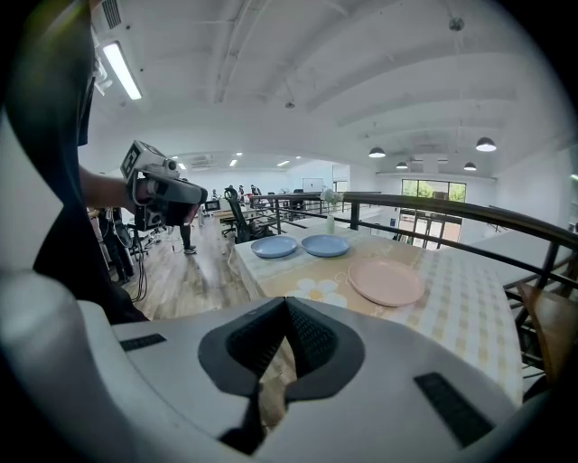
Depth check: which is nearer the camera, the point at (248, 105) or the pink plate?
The closer one is the pink plate.

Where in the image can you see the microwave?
I can't tell, because I don't see any microwave.

